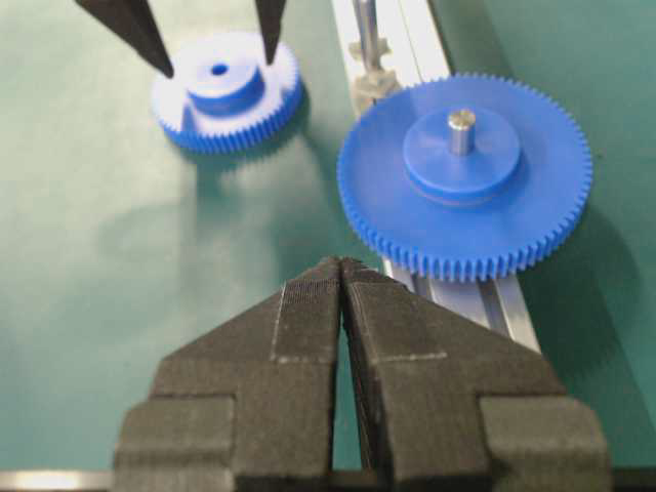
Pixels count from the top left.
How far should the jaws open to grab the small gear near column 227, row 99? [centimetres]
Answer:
9.6 centimetres.
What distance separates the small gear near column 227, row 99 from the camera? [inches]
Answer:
16.1 inches.
